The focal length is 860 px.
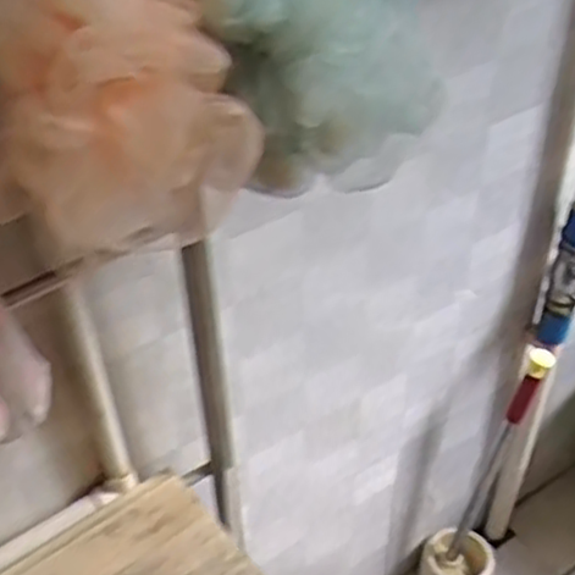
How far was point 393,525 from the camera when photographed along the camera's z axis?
1317mm

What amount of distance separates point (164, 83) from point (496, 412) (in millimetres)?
985

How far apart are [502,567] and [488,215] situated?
2.206ft

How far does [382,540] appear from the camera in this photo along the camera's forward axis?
132.4 centimetres

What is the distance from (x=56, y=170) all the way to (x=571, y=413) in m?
1.245

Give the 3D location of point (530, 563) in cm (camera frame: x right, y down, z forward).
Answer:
(38.9, 44.2, 140.0)

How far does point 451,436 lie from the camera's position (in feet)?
4.158

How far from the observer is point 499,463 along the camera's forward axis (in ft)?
4.152

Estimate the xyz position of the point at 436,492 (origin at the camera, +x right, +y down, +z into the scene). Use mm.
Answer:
(230, 317, 1344)

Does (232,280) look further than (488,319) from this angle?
No

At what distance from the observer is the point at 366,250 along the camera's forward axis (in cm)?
86.9

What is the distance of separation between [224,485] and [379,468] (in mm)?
381

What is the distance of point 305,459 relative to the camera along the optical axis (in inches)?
40.59

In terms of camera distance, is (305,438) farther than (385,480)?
No

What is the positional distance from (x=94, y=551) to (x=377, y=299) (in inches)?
15.48

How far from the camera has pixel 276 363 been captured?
2.886ft

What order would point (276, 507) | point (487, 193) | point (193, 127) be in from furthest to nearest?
point (276, 507) → point (487, 193) → point (193, 127)

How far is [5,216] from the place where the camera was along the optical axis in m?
0.429

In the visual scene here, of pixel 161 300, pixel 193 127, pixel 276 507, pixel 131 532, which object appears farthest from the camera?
pixel 276 507

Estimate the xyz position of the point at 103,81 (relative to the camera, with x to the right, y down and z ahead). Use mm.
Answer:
(-89, -100, 414)

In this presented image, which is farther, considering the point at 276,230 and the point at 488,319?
the point at 488,319

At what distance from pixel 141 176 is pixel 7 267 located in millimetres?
165

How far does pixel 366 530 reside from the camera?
1.273 metres
